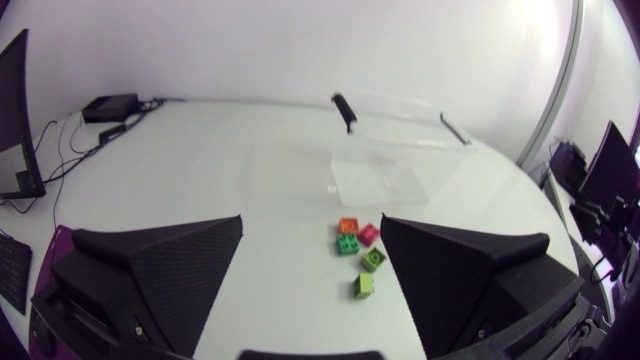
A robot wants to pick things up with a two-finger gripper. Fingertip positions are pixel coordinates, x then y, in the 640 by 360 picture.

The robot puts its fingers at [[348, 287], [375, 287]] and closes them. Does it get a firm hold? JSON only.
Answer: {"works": true}

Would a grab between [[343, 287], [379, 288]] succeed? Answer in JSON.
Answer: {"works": true}

